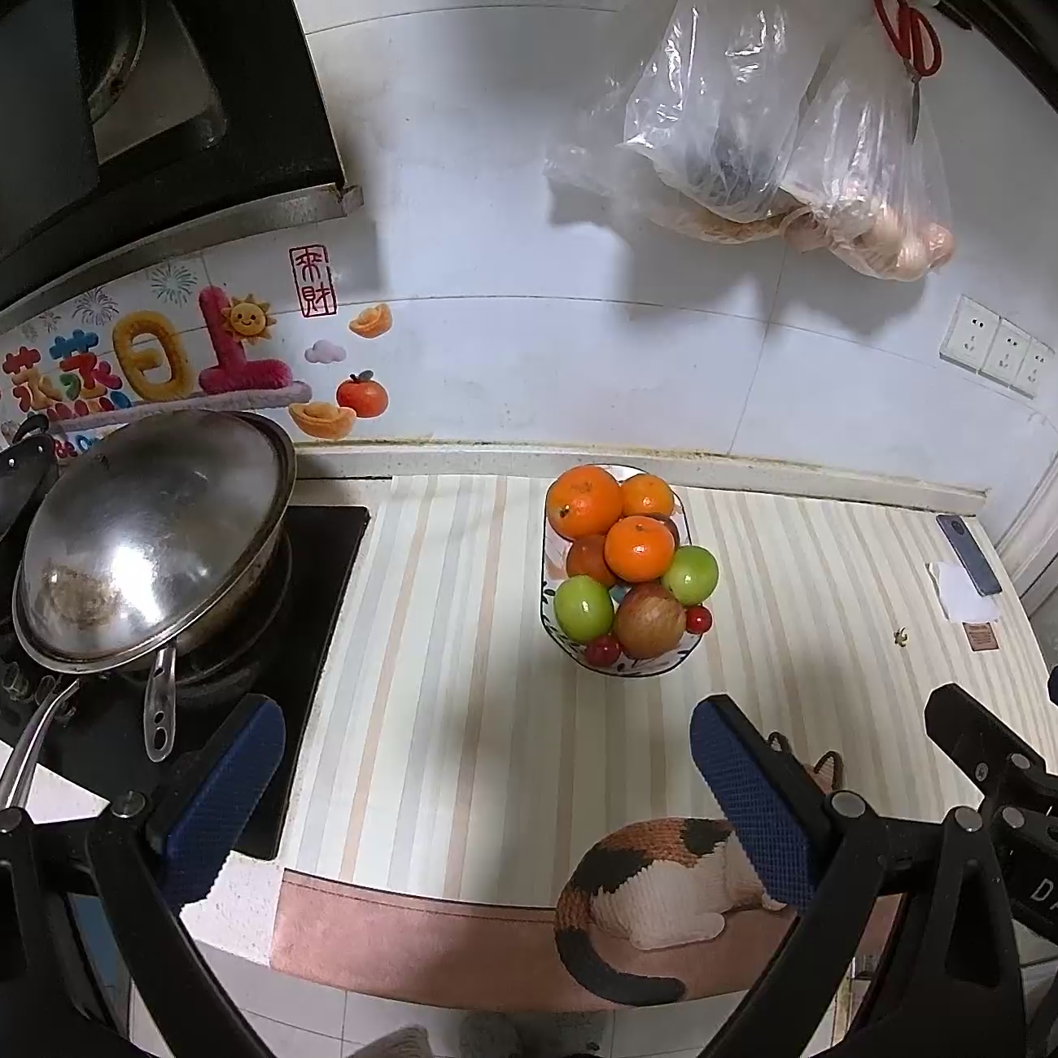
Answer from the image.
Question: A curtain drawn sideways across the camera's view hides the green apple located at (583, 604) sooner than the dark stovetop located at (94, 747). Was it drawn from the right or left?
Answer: Right.

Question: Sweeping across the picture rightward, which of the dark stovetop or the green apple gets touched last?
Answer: The green apple.

